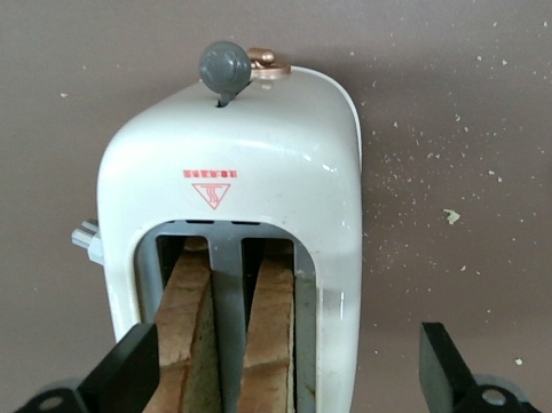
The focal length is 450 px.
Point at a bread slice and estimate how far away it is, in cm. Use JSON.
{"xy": [265, 412], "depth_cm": 16.1}
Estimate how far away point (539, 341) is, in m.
0.408
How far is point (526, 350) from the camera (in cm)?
41.2
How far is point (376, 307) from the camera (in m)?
0.404
